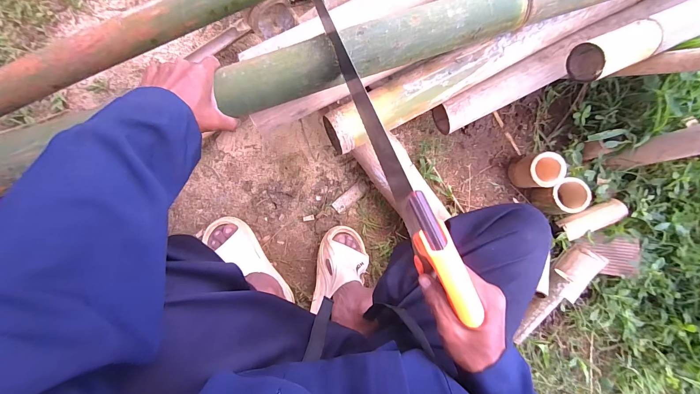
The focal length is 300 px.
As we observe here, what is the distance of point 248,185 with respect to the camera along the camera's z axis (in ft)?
2.296

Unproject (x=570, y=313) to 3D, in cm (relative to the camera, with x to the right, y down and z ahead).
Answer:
(53.8, 28.5, 74.2)

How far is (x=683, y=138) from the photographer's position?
599mm

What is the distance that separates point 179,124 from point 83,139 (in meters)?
0.096

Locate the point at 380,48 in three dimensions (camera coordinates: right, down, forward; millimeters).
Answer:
(42, -206, 423)

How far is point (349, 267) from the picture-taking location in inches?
26.25

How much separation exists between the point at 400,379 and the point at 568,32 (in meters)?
0.671

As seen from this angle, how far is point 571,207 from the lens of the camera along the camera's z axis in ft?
2.314

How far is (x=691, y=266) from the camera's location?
67.7 centimetres

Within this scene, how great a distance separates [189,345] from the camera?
0.309 metres

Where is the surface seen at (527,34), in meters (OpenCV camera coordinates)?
(0.314, -0.288, 0.538)

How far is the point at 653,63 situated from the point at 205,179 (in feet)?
3.016

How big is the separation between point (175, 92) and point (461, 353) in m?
0.433

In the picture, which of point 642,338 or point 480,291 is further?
point 642,338

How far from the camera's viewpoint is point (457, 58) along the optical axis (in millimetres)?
523

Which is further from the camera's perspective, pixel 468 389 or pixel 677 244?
pixel 677 244

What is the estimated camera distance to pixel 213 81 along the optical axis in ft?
1.318

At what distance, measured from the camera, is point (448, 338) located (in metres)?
0.309

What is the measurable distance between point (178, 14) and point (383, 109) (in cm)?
36.8

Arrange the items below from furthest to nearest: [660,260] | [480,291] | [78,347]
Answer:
[660,260] → [480,291] → [78,347]

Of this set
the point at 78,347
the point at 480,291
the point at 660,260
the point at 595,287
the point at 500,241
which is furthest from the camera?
the point at 595,287

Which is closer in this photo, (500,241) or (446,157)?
(500,241)

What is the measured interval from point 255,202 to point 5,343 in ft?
1.721
